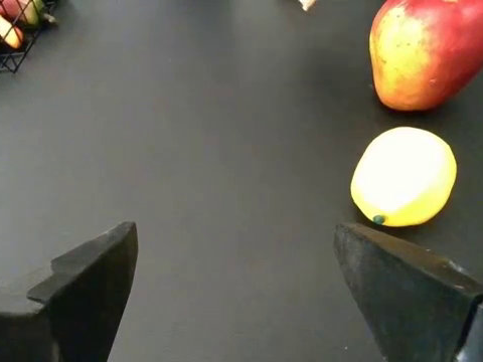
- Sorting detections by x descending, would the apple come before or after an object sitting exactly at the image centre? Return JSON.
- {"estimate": "before"}
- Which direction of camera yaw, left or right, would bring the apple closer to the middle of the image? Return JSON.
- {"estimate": "right"}
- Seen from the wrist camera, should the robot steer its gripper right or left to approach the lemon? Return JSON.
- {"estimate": "right"}
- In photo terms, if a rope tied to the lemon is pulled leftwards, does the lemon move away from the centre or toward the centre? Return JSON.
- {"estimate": "toward the centre"}
